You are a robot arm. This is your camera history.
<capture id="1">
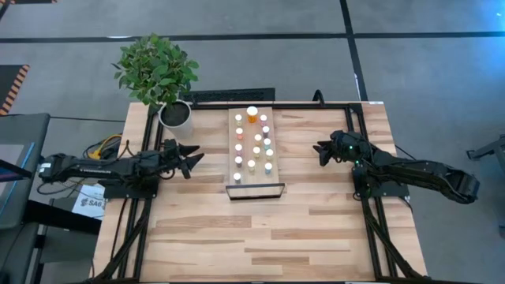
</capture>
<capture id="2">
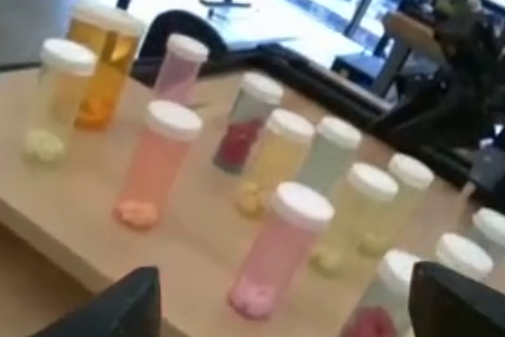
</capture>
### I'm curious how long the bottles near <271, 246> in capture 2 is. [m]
0.067 m

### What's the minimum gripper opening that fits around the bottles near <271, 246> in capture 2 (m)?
0.023 m

